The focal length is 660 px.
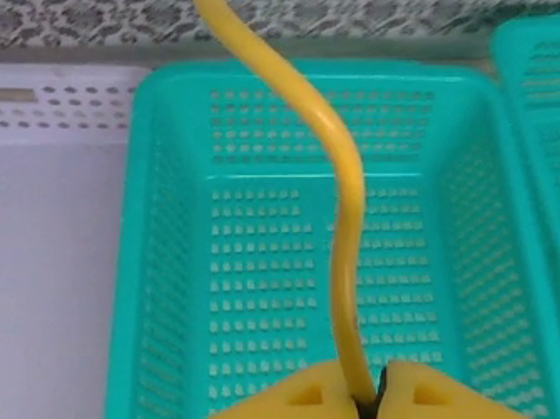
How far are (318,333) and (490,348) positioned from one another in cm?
12.3

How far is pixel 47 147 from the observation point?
54.9 centimetres

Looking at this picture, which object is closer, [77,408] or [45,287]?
[77,408]

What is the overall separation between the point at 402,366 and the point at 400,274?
0.427m

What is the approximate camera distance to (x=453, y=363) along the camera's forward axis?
18.87 inches

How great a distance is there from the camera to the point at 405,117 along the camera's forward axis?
0.502 metres

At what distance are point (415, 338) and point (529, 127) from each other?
0.176 metres

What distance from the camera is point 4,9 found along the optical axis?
1.684 feet

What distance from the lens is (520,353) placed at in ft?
1.349

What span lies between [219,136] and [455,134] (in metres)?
0.182

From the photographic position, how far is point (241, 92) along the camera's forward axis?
1.559ft

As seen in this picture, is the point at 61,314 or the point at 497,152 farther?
the point at 61,314

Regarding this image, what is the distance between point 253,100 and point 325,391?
41.1 centimetres

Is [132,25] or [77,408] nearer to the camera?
[77,408]

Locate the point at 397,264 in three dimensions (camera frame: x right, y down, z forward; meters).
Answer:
(0.092, 0.043, 0.513)

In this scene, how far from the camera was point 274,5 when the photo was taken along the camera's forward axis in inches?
20.93

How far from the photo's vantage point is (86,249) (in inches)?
20.20

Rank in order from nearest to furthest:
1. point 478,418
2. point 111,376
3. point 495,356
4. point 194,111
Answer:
point 478,418
point 111,376
point 495,356
point 194,111

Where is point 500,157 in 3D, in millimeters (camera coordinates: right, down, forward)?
(155, -36, 448)

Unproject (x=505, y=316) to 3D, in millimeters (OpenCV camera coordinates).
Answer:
(151, 72, 430)

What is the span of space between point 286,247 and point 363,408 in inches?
17.19

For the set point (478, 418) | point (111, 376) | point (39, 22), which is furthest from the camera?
point (39, 22)

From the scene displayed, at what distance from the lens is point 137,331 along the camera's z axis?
38.9 centimetres
